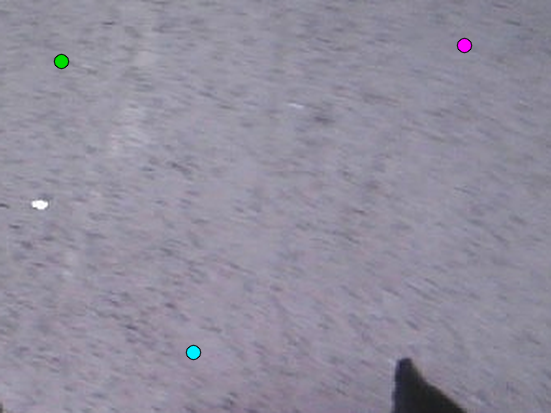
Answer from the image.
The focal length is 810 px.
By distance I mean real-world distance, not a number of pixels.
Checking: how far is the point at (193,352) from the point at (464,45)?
6.9 in

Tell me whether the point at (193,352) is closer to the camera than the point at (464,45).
Yes

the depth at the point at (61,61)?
13.5 in

